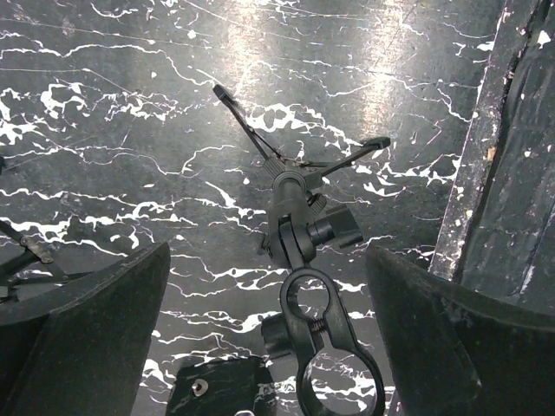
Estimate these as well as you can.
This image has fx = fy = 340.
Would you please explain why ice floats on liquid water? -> Ice floats because it is less dense than liquid water.
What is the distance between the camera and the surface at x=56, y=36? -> Approx. 29.6 cm
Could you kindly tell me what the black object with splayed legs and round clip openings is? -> A small tripod with a clip
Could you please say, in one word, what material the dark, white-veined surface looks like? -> Marble
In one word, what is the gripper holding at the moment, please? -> Nothing
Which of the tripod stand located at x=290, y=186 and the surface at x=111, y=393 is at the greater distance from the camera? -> The tripod stand located at x=290, y=186
